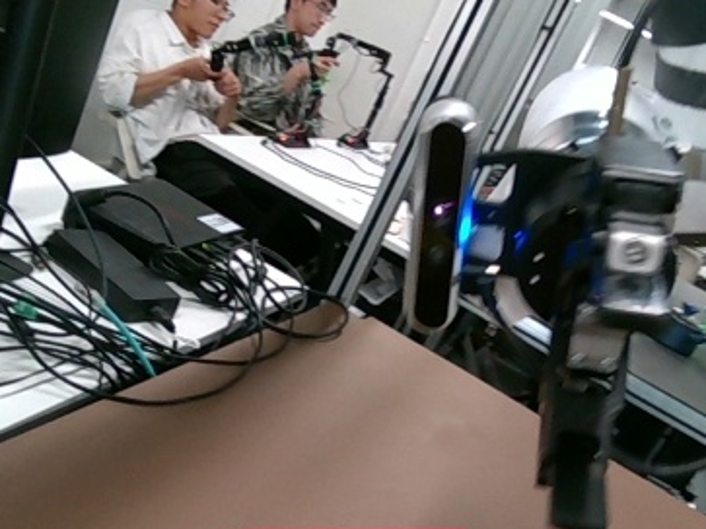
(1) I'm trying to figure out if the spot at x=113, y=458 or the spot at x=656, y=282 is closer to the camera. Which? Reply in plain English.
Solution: Going with the spot at x=656, y=282.
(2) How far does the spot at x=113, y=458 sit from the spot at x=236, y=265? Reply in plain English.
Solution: Somewhere around 54.3 centimetres.
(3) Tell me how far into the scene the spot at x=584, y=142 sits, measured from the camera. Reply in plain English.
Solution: Maybe 37.6 centimetres.
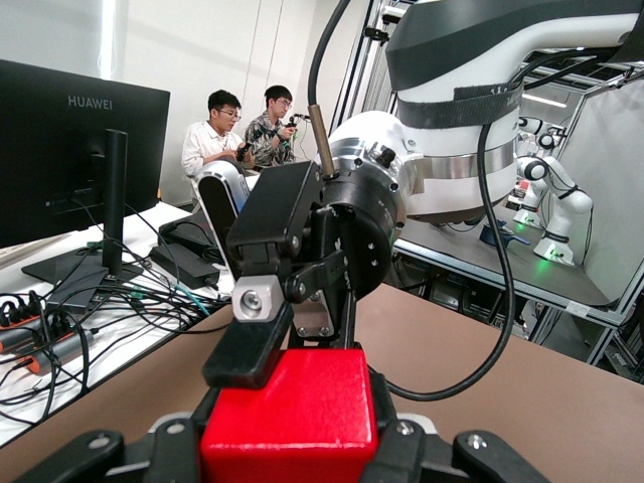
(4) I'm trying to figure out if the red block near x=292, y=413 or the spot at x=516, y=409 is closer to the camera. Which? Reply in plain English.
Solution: Going with the red block near x=292, y=413.
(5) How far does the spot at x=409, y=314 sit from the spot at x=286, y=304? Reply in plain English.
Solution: Somewhere around 101.2 centimetres.
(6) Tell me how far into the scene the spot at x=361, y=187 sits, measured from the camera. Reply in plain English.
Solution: Maybe 24.6 centimetres.
